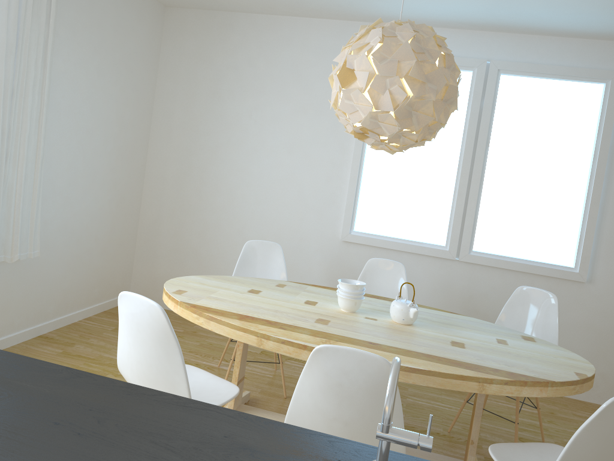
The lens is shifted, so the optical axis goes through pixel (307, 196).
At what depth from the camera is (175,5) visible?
184 inches

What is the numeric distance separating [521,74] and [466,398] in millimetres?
2416

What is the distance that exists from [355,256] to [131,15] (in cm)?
267

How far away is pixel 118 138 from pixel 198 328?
1.70 meters

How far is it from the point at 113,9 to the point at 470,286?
3.51 metres

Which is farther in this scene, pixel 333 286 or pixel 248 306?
pixel 333 286

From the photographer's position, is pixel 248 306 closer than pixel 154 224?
Yes

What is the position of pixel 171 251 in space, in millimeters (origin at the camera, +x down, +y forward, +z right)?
(496, 4802, -1223)

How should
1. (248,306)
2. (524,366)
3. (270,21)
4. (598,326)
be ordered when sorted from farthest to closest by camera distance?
1. (270,21)
2. (598,326)
3. (248,306)
4. (524,366)

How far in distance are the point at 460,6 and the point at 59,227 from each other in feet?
10.6

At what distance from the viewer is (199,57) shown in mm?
4703

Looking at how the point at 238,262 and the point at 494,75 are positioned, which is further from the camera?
the point at 494,75

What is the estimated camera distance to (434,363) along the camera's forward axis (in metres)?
2.19

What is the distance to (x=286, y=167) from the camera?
4537mm

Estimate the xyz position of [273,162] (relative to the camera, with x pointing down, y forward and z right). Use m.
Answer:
(-0.29, 4.56, -0.29)

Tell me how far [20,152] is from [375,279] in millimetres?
2431

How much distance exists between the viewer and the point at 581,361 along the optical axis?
2.53 m

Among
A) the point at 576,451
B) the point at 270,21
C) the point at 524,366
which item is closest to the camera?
the point at 576,451

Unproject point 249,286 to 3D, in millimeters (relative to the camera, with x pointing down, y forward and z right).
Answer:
(516, 3080, -332)

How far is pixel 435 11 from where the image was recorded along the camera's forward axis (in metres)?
3.84

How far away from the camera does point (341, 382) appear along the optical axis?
1.72 meters

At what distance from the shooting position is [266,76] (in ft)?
15.0

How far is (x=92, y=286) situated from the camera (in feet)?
14.2
